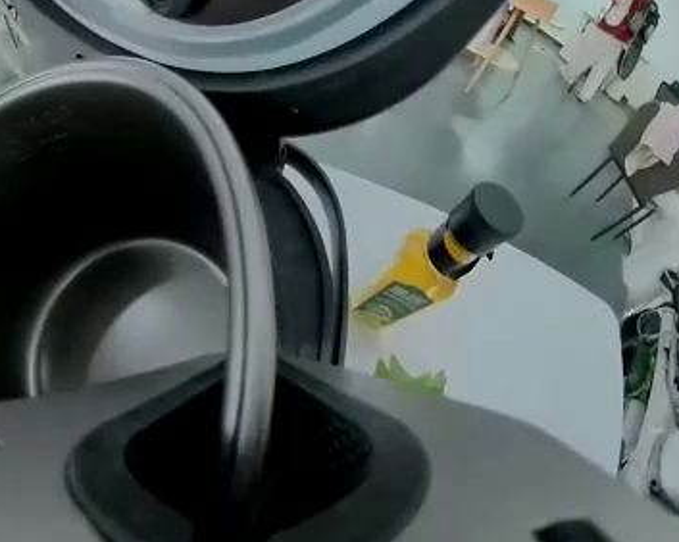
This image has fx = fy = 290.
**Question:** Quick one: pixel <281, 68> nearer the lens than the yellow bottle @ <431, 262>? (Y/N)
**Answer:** Y

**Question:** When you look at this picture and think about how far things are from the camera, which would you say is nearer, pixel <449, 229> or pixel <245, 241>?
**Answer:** pixel <245, 241>

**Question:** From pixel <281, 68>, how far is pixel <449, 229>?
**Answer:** 5.1 inches

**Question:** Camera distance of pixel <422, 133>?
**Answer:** 63.5 inches

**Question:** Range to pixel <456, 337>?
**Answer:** 14.3 inches

